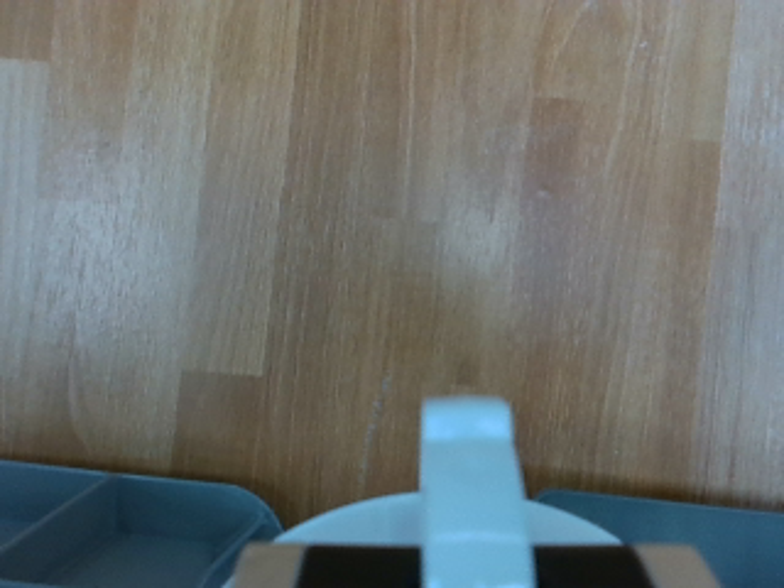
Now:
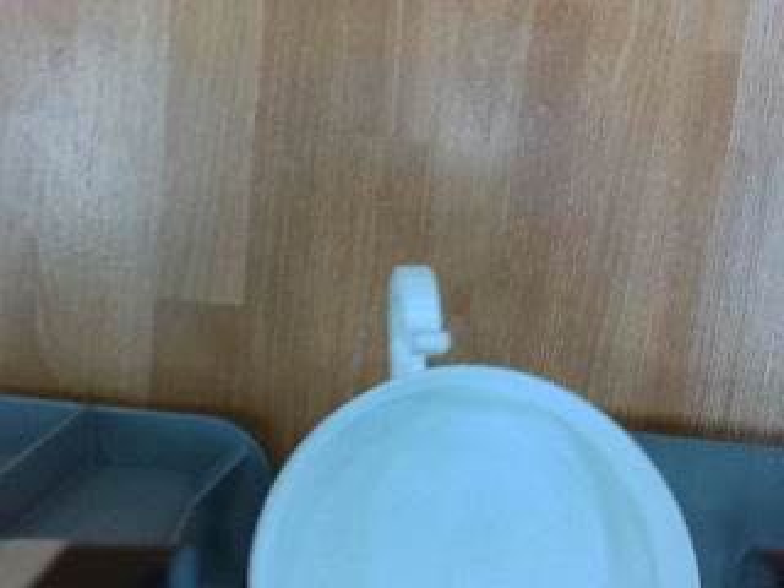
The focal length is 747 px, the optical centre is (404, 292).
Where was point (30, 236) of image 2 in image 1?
[69, 312]
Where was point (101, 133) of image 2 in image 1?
[140, 217]
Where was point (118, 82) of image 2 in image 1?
[158, 172]
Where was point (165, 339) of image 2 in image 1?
[189, 408]
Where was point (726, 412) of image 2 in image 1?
[730, 481]
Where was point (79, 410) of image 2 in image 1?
[104, 478]
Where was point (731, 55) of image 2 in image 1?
[712, 143]
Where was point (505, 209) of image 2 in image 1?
[510, 284]
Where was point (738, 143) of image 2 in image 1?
[724, 222]
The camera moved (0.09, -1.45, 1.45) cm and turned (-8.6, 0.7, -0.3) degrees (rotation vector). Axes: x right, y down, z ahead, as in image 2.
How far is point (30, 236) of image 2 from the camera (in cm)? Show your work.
In image 1: (69, 312)
Lens distortion: small
Corrected for the turn = (69, 312) rotated by (8.6, -0.7, 0.3) degrees = (56, 197)
Disparity in y = 197 - 236 = -39 px
Pixels from centre = 197 - 292 = -95 px
Depth = (focal length × move down - pixels from centre × move ahead) / disparity = (747 × (-1.45) - (-95) × 1.45) / (-39) = (-1083.15 - (-137.75)) / (-39) = -945.4 / (-39) = 24.2 cm
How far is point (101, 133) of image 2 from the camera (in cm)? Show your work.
In image 1: (140, 217)
Lens distortion: small
Corrected for the turn = (140, 217) rotated by (8.6, -0.7, 0.3) degrees = (123, 99)
Disparity in y = 99 - 133 = -34 px
Pixels from centre = 99 - 292 = -193 px
Depth = (focal length × move down - pixels from centre × move ahead) / disparity = (747 × (-1.45) - (-193) × 1.45) / (-34) = (-1083.15 - (-279.85)) / (-34) = -803.3 / (-34) = 23.6 cm
